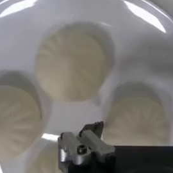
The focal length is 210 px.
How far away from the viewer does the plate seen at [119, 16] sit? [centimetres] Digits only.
24.7

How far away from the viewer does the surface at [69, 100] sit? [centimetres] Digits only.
25.4

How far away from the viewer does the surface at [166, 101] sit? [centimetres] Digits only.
24.9

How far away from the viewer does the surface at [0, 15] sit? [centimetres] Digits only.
25.2

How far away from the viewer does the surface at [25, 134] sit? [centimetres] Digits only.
23.8

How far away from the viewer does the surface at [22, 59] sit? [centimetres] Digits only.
26.5

